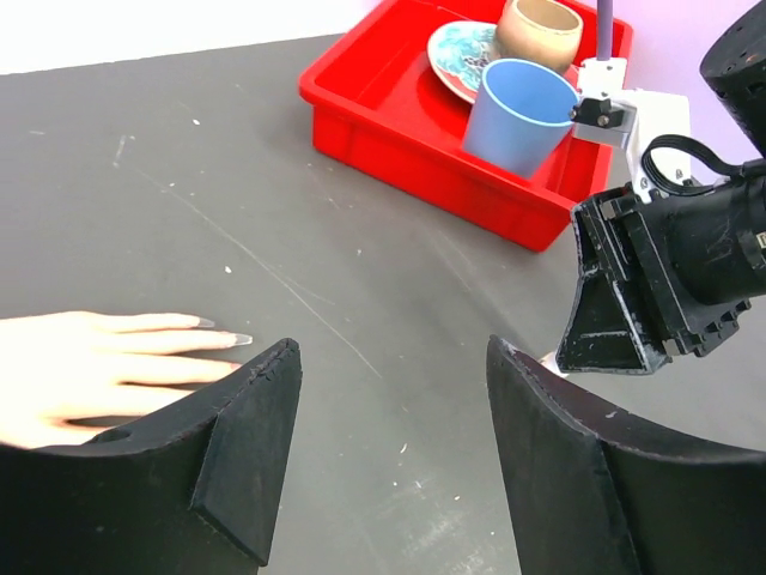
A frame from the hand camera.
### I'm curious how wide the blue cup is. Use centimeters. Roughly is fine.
8 centimetres

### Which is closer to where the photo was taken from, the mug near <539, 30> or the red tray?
the red tray

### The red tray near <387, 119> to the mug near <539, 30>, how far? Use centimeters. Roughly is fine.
25 centimetres

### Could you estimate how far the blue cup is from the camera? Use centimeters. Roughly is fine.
36 centimetres

